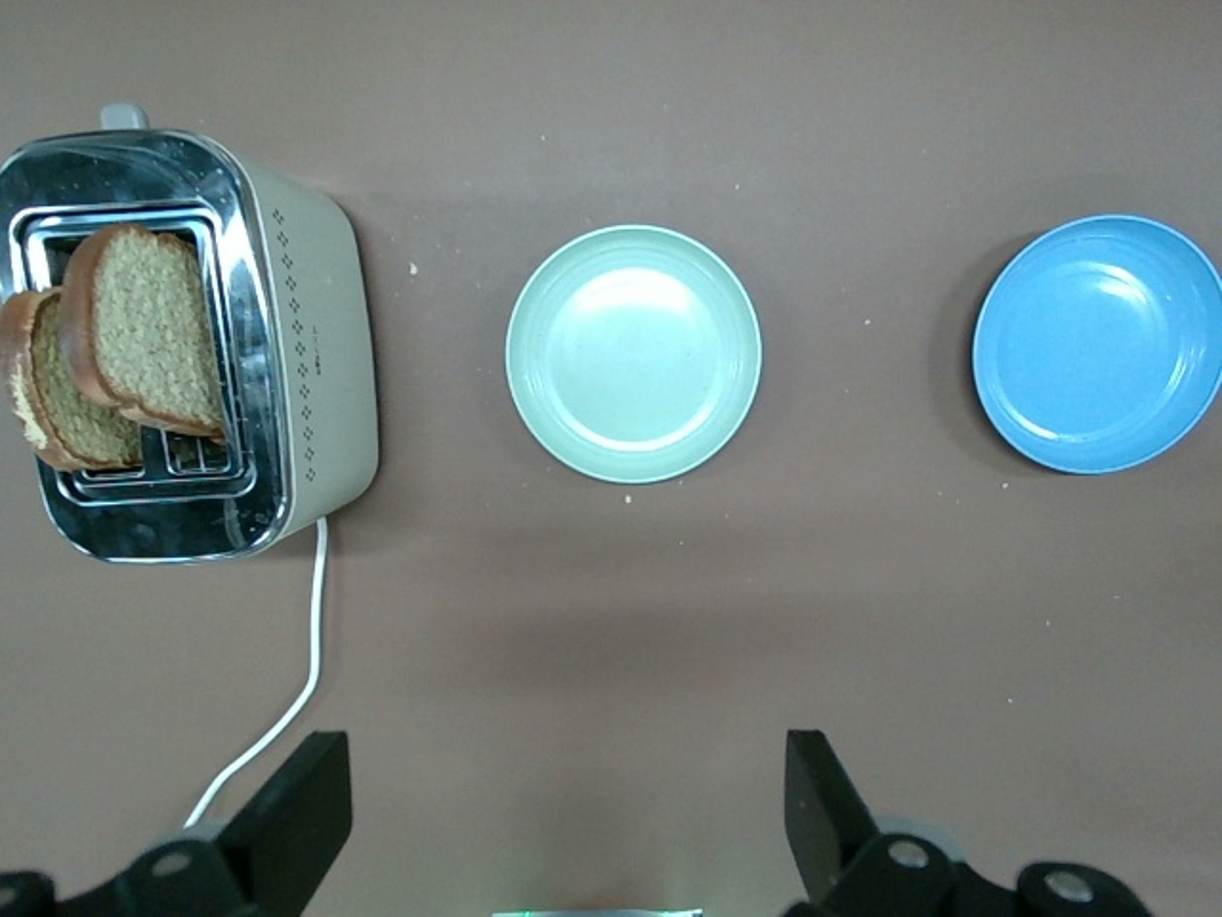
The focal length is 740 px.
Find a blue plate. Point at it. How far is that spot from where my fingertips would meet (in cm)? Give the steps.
Where the fingertips would meet: pixel (571, 746), depth ≈ 16.4 cm
Blue plate: pixel (1096, 354), depth ≈ 58.1 cm
Ahead = object depth - fingertip depth = 58.1 - 16.4 = 41.7 cm
Right of the fingertips ≈ 39.0 cm
Down from the fingertips ≈ -15.1 cm
Straight-line distance = √(ahead² + right² + down²) = √(41.7² + 39.0² + (-15.1)²) = 59.1 cm
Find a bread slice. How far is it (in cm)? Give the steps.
Position in the image: (138, 329)
Edges: (117, 224), (152, 425)
Apparent size = √((152 - 117)² + (425 - 224)²) = 204 px
Physical size ≈ 10.7 cm
Distance from the camera = focal length · physical size / apparent size = 740 · 10.7 / 204 = 38.8 cm
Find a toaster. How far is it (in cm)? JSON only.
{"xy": [273, 243], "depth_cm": 43.7}
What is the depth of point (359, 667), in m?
0.65
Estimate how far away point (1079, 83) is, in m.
0.56
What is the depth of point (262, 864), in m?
0.12
